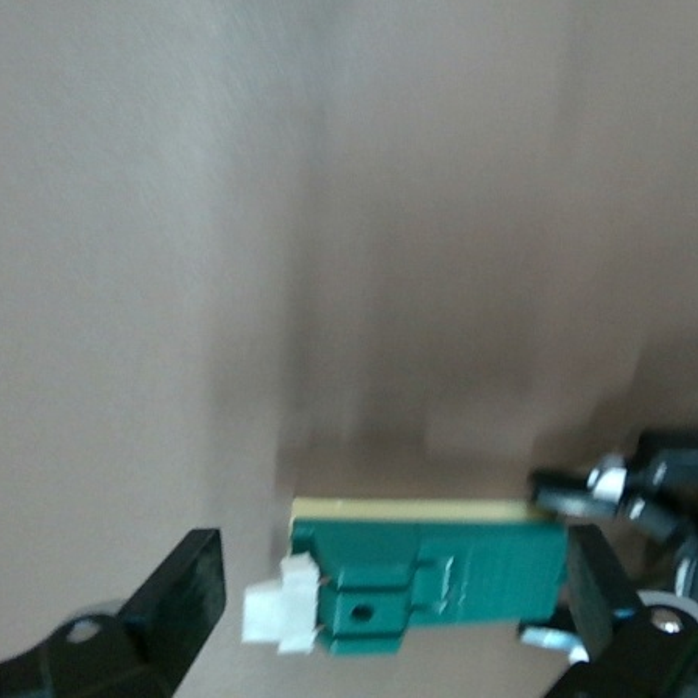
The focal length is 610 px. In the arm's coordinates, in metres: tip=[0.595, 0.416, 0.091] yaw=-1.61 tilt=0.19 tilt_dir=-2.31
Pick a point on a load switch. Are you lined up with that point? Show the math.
Load switch: at (433, 575)
Where the gripper would land: (375, 409)
Error right in the image ≈ 0.021 m
Error up in the image ≈ -0.064 m
Image right, in the arm's axes = (cos(yaw), sin(yaw)) = (cos(-1.61), sin(-1.61)) = (-0.039, -0.999)
Image up, in the arm's axes = (-sin(yaw), cos(yaw)) = (0.999, -0.039)
Move = error right × image right + error up × image up = 0.021 × (-0.039, -0.999) + (-0.064) × (0.999, -0.039) = (-0.065, -0.018) m
Goal = tip + move = (0.595, 0.416) + (-0.065, -0.018) = (0.530, 0.398) m
Distance to move = √((-0.065)² + (-0.018)²) = 0.067 m
Lined up (within 0.02 m)? 0.067 ≥ 0.02, so no
